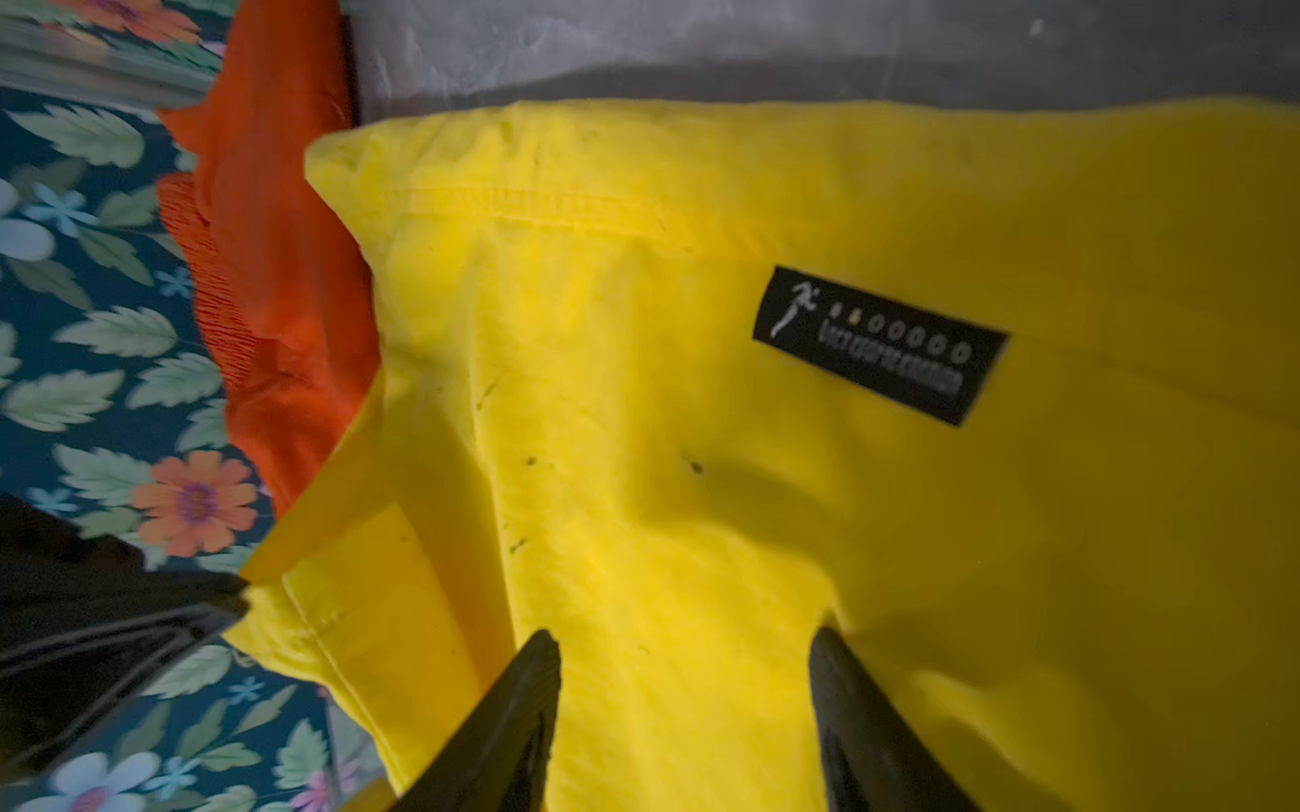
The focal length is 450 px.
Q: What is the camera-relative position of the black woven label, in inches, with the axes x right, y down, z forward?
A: (1.5, -0.2, 2.9)
